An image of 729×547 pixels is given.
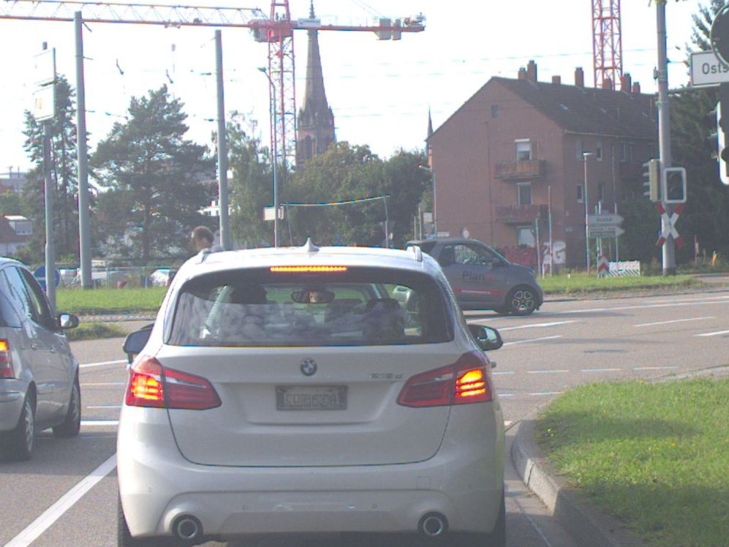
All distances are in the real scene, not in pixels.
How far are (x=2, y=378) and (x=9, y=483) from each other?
1.42m

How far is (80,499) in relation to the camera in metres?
15.9

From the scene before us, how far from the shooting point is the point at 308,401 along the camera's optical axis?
36.0 ft

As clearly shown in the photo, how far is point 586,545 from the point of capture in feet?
43.7

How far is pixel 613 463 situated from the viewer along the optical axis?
52.3ft

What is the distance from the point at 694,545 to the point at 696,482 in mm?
3224

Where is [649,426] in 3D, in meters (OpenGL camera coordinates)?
(2.14, -1.14, -18.80)

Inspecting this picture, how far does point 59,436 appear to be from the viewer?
2114 cm

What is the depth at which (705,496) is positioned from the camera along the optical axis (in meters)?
13.5

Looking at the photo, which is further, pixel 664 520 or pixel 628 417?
pixel 628 417

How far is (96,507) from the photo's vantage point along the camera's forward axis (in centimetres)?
1550

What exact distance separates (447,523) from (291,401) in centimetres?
87

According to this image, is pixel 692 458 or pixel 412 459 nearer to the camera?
pixel 412 459

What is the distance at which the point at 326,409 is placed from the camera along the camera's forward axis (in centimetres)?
1097

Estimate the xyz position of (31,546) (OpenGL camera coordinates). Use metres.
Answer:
(-1.77, -1.44, -13.28)

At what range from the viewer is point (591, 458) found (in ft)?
53.9

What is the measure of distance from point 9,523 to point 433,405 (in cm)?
445

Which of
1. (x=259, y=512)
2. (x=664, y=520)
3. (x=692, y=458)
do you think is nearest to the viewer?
(x=259, y=512)

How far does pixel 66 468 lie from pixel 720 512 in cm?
692

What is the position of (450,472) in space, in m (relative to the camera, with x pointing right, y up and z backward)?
(0.37, -0.86, -10.93)

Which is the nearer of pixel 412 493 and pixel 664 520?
pixel 412 493

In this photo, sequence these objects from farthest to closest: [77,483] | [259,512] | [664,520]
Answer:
[77,483] → [664,520] → [259,512]

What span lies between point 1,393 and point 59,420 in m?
0.94
